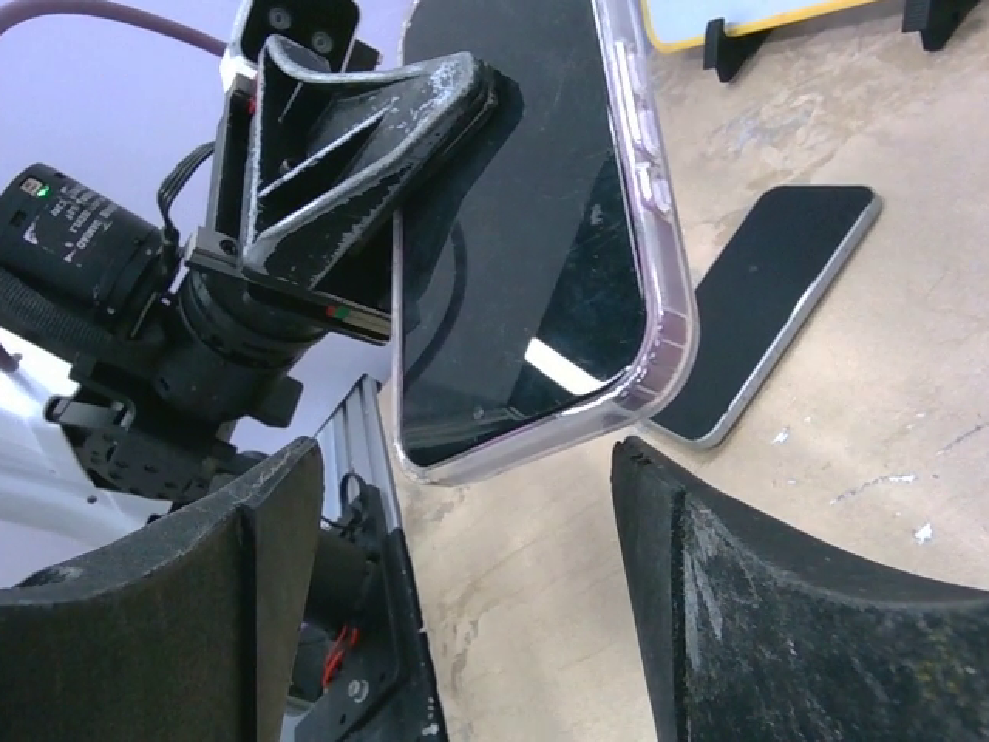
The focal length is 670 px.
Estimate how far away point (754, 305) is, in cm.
32.2
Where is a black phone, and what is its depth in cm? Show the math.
Pixel: (773, 271)
Endpoints: (665, 429), (831, 186)
Size in the image = sqrt((831 - 665)**2 + (429 - 186)**2) = 294 px
Actual size ~ 14.4 cm
Depth = focal length * actual size / size in the image = 670 * 14.4 / 294 = 32.8 cm
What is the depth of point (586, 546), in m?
0.339
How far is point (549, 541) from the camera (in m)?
0.364
